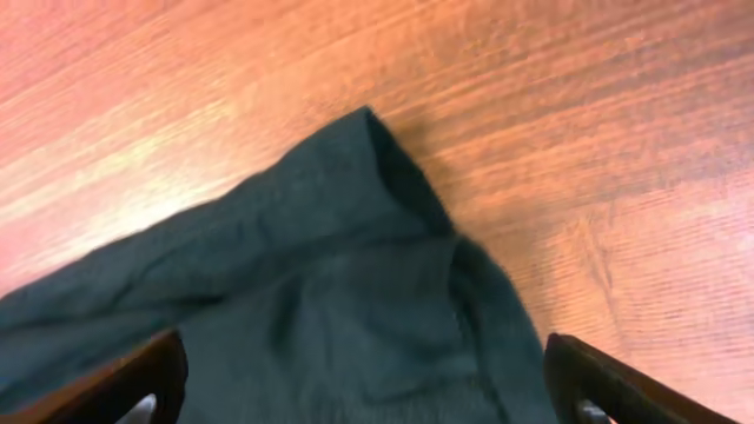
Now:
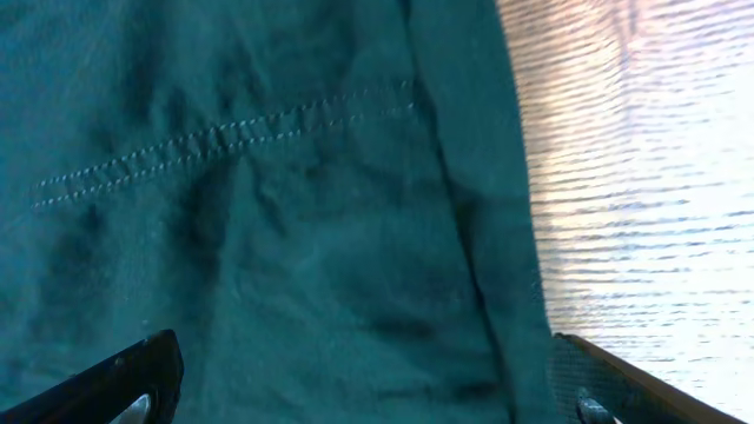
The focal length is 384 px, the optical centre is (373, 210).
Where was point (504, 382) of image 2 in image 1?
out of view
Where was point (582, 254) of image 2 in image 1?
out of view
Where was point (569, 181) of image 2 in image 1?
hidden
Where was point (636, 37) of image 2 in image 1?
[610, 286]
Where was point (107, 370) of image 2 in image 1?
on the gripper
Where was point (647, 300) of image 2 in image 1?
out of view
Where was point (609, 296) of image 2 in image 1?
out of view
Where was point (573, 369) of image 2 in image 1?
on the gripper
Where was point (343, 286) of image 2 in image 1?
out of view
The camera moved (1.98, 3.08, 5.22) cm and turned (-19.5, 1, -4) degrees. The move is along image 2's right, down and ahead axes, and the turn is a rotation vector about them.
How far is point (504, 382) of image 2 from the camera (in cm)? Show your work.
Match in image 1: out of view, so can't triangulate
Depth ≈ 13.9 cm
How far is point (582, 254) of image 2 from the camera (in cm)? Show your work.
Match in image 1: out of view, so can't triangulate
Depth ≈ 11.8 cm
